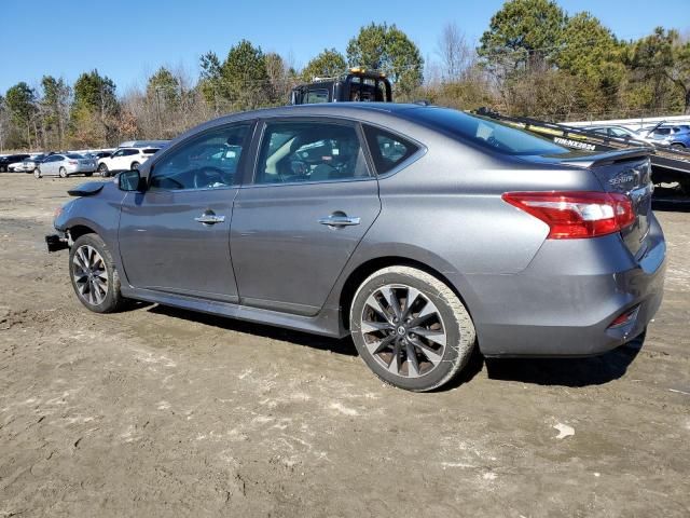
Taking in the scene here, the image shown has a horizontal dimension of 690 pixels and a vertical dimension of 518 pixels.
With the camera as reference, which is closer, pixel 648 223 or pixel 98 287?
pixel 648 223

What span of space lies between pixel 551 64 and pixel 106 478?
56619 mm

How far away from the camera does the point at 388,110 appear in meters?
3.75

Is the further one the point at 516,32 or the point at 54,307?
the point at 516,32

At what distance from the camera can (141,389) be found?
3.72 metres

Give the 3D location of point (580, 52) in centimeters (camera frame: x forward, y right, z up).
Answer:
(5003, 1949, 1708)

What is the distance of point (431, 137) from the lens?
345cm

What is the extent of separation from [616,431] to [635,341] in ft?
4.75

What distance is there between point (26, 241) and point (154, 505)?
865 cm

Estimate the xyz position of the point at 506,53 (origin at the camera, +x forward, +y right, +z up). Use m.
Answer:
(53.62, 14.29, 18.21)

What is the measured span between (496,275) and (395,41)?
65.7 metres

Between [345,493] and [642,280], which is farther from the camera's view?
[642,280]

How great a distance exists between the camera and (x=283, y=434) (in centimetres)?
312

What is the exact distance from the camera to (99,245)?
16.7ft

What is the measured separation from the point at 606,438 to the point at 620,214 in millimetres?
1119

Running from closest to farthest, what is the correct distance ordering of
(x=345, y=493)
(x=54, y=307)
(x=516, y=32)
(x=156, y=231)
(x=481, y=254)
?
1. (x=345, y=493)
2. (x=481, y=254)
3. (x=156, y=231)
4. (x=54, y=307)
5. (x=516, y=32)

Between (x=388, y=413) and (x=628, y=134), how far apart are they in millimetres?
23650

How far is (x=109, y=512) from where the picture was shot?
253 cm

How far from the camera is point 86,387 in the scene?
3.76 metres

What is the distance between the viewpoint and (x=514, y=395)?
11.5 feet

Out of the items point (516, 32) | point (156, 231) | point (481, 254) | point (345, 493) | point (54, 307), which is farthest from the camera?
point (516, 32)

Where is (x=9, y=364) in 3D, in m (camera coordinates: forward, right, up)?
(4.21, -2.34, -0.73)

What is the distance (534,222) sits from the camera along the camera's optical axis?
3016mm
